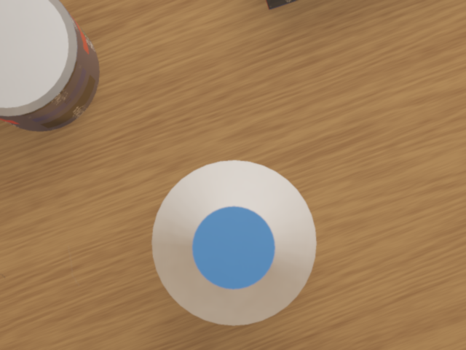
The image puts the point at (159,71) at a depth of 71.8 cm.
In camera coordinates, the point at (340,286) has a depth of 71.2 cm.
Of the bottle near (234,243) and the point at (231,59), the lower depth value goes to the bottle near (234,243).
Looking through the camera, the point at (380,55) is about 71.8 cm away.
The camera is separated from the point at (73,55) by 61.1 cm.
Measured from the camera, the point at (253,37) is 71.9 cm away.
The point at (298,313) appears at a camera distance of 71.1 cm.
